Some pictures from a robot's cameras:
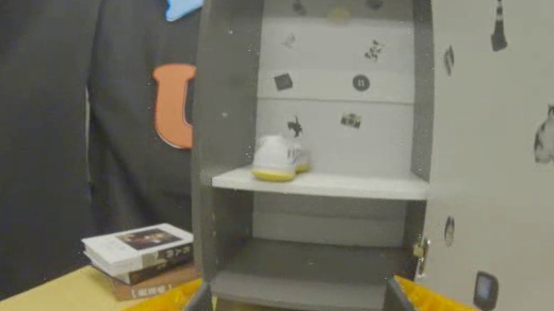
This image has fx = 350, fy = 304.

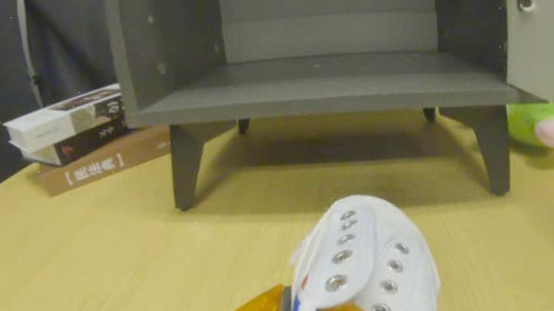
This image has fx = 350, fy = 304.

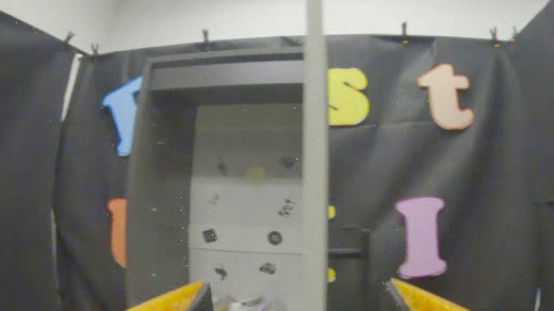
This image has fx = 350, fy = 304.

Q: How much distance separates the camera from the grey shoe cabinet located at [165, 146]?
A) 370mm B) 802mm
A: B)
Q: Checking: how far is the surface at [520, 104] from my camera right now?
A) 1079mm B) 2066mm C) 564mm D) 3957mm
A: A)
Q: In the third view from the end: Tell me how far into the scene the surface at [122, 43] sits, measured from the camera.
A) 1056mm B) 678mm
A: A)
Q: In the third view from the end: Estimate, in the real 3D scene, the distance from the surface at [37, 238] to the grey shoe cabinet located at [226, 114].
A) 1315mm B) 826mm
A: B)
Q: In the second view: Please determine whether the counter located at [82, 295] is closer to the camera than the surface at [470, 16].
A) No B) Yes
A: B)
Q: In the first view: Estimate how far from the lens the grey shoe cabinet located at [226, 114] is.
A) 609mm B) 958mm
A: A)
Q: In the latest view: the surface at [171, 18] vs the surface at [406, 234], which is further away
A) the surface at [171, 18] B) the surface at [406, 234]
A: A)
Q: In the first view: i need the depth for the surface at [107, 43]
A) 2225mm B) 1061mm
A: B)
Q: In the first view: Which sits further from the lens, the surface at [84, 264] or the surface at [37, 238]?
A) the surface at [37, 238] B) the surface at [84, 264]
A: B)
